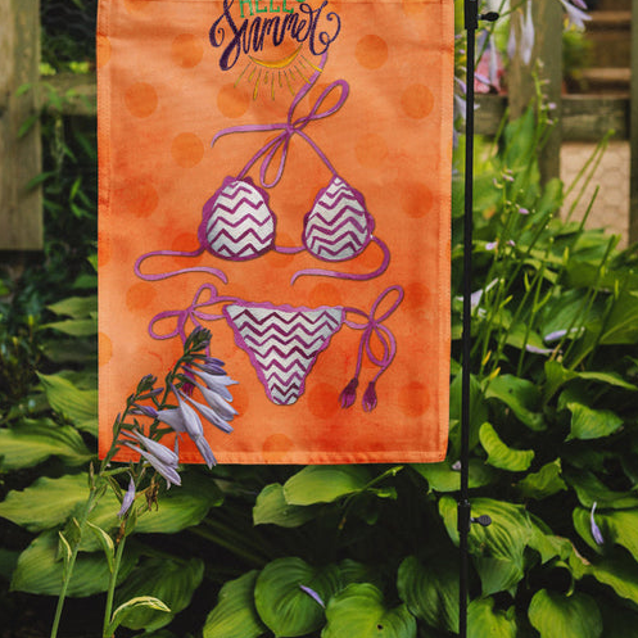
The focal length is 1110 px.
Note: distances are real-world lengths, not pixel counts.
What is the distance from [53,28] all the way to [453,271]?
1.86 meters

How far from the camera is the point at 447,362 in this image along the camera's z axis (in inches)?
77.3

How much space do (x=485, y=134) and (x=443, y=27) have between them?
6.58 ft

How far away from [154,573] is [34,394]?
0.97 meters

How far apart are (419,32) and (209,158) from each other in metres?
0.41

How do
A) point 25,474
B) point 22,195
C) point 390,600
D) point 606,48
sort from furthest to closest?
point 606,48
point 22,195
point 25,474
point 390,600

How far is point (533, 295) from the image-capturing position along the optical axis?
2734 millimetres

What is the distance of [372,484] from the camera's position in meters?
2.20

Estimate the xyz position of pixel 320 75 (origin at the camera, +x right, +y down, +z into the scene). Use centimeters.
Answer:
(0, -41, 189)

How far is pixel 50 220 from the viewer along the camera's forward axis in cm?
356

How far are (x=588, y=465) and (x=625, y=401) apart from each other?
0.25 meters

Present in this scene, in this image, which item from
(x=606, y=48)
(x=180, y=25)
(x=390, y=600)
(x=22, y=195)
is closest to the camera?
(x=180, y=25)

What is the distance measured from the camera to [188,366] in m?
1.66

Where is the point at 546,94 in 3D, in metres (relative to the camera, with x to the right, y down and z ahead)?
(0.66, -0.65, 3.33)

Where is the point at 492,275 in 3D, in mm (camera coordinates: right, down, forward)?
(377, -94, 2467)

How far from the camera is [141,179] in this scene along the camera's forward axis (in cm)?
189

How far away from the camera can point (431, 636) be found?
7.06ft

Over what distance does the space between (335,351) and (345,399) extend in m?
0.09

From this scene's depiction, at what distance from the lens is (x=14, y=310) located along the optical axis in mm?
3500

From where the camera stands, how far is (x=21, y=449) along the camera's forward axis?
247 cm

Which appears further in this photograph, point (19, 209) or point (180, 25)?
point (19, 209)

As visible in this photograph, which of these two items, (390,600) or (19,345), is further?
(19,345)

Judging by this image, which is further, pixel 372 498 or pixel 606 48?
pixel 606 48
